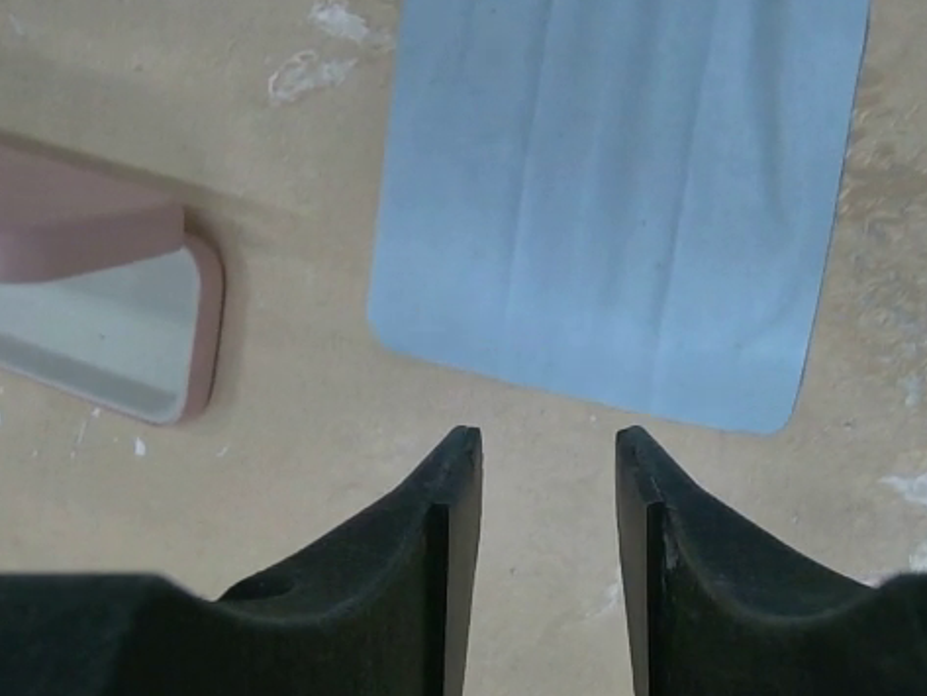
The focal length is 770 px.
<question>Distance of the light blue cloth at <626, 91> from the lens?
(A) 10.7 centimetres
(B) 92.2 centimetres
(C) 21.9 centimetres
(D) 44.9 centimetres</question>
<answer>C</answer>
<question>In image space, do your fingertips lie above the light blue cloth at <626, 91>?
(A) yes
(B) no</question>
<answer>B</answer>
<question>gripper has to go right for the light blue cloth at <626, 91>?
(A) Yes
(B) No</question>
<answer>A</answer>
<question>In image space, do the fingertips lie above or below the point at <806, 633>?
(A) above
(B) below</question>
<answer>A</answer>
